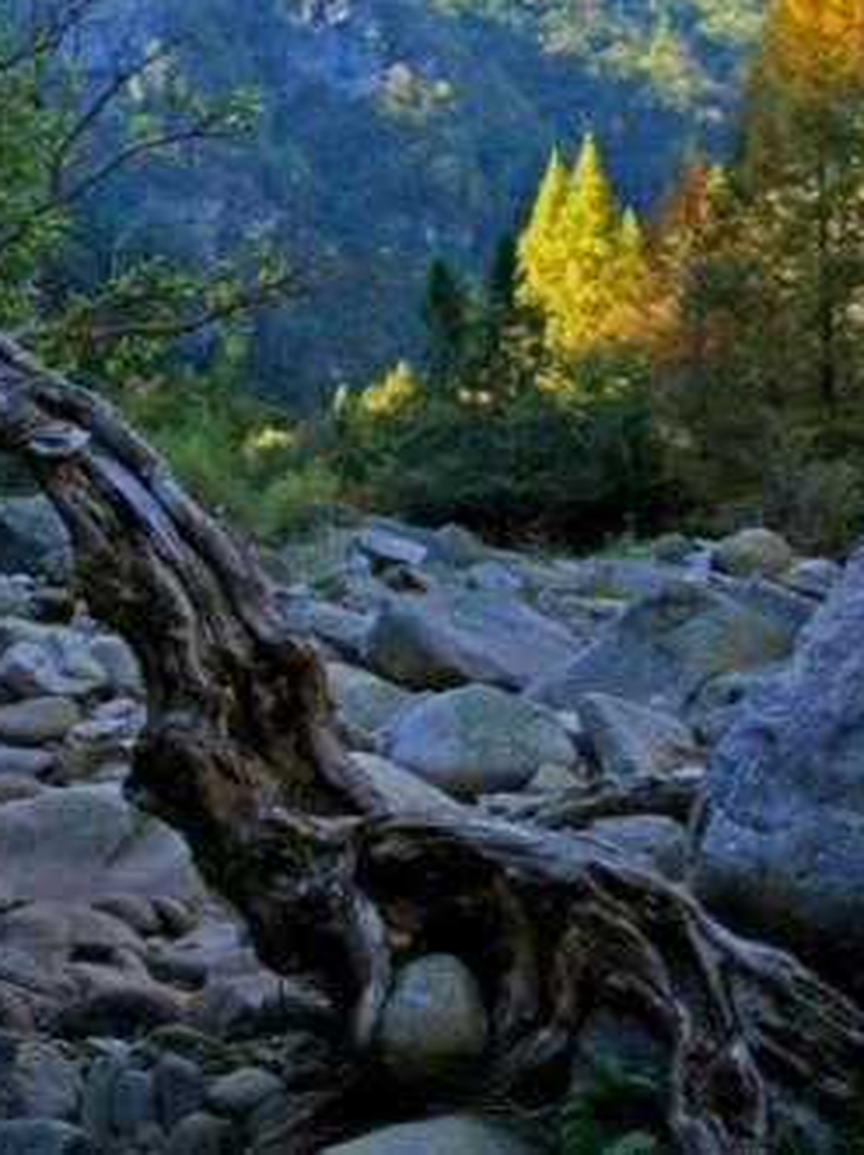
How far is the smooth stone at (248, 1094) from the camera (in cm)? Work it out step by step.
Opposite edges: (209, 1105), (275, 1074)
Real size ≈ 10.8 cm
Apparent size = √((275 − 209)² + (1105 − 1074)²) = 73 px
Focal length ≈ 1600 px
Depth = focal length × real size ÷ apparent size = 1600 × 10.8 ÷ 73 = 236.7 cm
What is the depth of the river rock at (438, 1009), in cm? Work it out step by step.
Opposite edges: (432, 953), (432, 1079)
Real size ≈ 16.9 cm
Apparent size = 1079 − 953 = 126 px
Depth = focal length × real size ÷ apparent size = 1600 × 16.9 ÷ 126 = 214.6 cm
